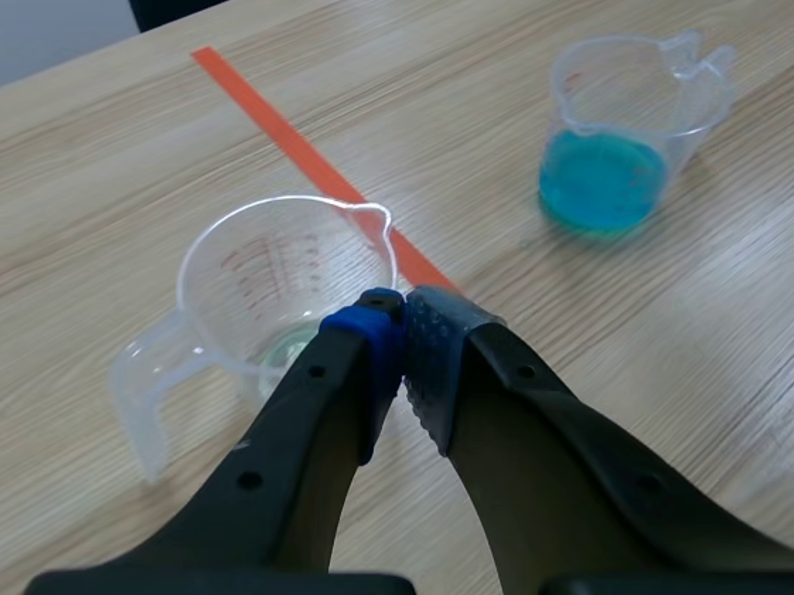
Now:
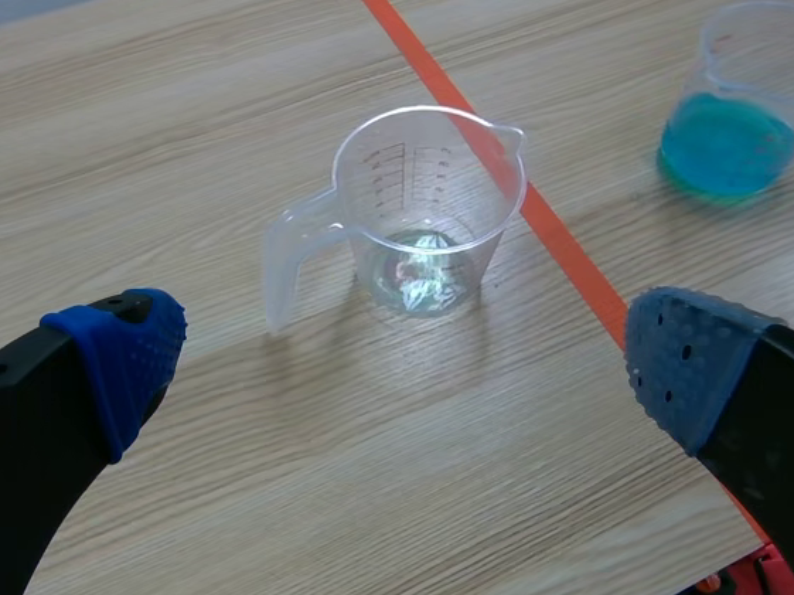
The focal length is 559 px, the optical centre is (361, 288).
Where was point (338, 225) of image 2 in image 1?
[196, 350]
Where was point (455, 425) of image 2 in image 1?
[376, 548]
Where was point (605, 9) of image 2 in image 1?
[461, 57]
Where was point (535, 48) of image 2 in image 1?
[400, 106]
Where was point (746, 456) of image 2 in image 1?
on the gripper
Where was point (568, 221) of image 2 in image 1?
[461, 283]
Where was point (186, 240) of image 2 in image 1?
[40, 381]
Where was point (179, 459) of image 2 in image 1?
out of view
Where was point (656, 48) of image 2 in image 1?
[517, 89]
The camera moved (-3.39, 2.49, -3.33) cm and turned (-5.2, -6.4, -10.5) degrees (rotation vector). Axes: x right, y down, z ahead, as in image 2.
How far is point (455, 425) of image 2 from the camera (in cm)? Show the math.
Match in image 1: (376, 548)
Lens distortion: small
With the camera's turn undone = (376, 548) rotated by (5.2, 6.4, 10.5) degrees = (395, 494)
Disparity in y = 494 - 425 = 69 px
Pixels from centre = 494 - 288 = 206 px
Depth = (focal length * move down - pixels from centre * move ahead) / disparity = (559 * 2.49 - 206 * (-3.33)) / 69 = (1391.91 - (-685.98)) / 69 = 2077.89 / 69 = 30.1 cm
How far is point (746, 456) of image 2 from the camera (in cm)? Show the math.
Match in image 1: it moves with the camera, so can't triangulate
Depth ≈ 8.2 cm
